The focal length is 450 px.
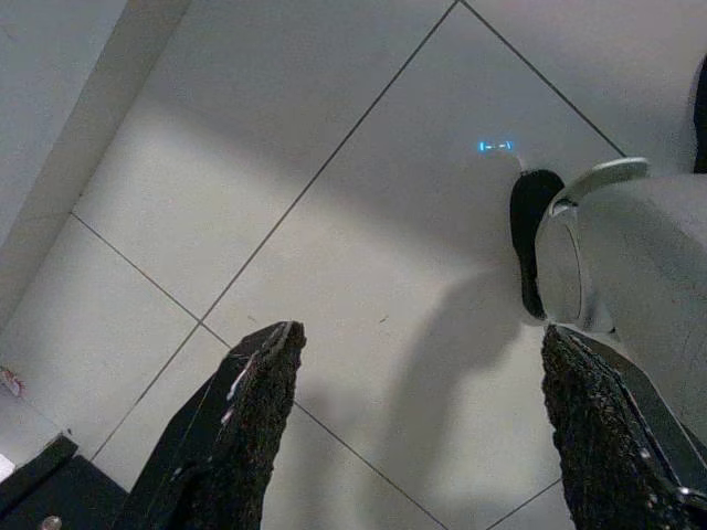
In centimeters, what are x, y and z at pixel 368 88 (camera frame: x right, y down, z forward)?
(1.4, -23.0, 59.0)

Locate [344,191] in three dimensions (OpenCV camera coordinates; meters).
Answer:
(-0.018, -0.100, 0.622)

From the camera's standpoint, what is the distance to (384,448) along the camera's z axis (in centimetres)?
68.9

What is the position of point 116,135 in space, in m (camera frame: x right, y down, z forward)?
(-0.348, -0.186, 0.648)

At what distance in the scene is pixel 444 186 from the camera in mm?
598

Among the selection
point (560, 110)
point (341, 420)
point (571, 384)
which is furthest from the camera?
point (341, 420)

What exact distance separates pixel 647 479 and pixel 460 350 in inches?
23.20

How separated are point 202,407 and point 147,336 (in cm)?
70.8

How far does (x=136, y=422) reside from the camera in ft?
2.44

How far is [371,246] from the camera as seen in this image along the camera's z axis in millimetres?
631

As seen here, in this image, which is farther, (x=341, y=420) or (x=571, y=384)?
(x=341, y=420)

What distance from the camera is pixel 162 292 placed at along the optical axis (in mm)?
695

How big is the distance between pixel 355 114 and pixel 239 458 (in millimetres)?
571

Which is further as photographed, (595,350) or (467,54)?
(467,54)

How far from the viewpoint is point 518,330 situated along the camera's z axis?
621 millimetres

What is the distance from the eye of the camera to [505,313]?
619 millimetres

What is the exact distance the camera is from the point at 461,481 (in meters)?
0.68

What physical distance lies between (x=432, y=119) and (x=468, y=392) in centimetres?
38.5

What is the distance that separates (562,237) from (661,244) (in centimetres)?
20.9

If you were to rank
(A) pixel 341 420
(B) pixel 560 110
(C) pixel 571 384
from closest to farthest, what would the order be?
(C) pixel 571 384 < (B) pixel 560 110 < (A) pixel 341 420

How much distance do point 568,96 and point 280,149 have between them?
14.89 inches

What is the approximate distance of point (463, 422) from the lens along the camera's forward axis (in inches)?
26.06

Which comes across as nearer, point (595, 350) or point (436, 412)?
point (595, 350)
